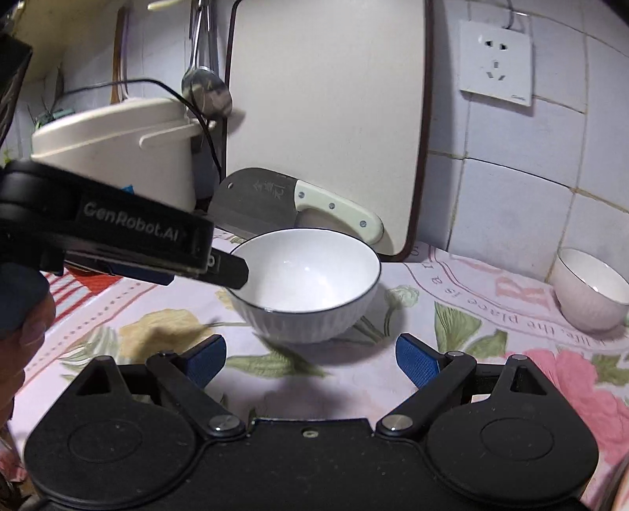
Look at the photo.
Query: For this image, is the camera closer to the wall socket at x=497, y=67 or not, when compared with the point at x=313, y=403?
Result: no
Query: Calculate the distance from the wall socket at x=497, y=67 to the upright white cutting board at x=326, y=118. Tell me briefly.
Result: Approximately 21.0cm.
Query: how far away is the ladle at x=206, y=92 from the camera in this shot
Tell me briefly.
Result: Looks like 32.4cm.
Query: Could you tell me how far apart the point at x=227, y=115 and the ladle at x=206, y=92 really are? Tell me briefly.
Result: 4.6cm or so.
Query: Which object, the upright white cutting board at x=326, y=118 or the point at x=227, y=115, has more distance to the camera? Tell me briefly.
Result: Probably the point at x=227, y=115.
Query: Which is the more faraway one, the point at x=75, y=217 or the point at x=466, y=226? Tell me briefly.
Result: Looks like the point at x=466, y=226.
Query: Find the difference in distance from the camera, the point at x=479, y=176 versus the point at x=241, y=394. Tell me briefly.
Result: Estimated 10.3cm.
